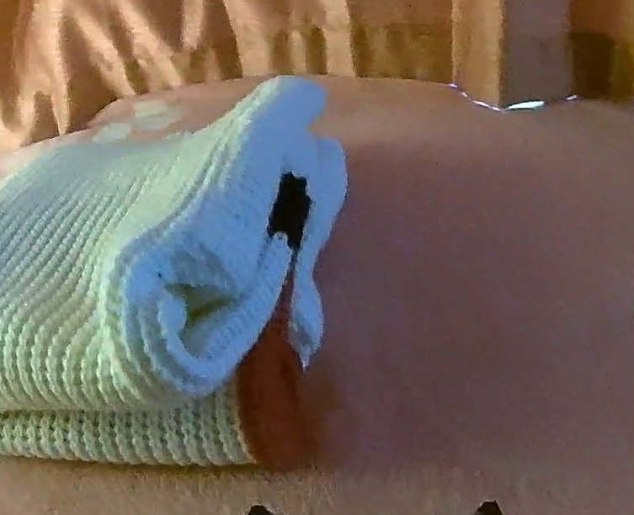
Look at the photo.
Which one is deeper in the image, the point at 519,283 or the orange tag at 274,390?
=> the point at 519,283
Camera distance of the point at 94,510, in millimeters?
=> roughly 162 millimeters
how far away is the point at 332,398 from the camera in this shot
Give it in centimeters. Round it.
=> roughly 19 centimeters
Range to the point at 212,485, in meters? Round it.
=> roughly 0.17 meters
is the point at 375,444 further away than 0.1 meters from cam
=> yes
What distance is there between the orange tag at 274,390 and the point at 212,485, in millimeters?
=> roughly 41 millimeters
